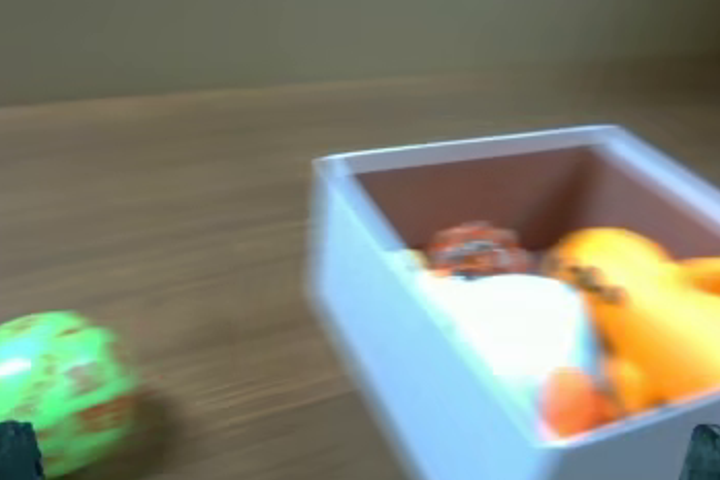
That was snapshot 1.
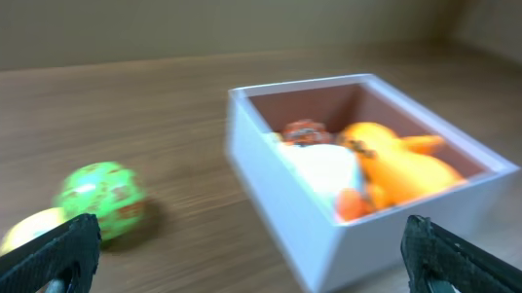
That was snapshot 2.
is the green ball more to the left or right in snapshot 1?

left

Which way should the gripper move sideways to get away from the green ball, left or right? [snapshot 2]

right

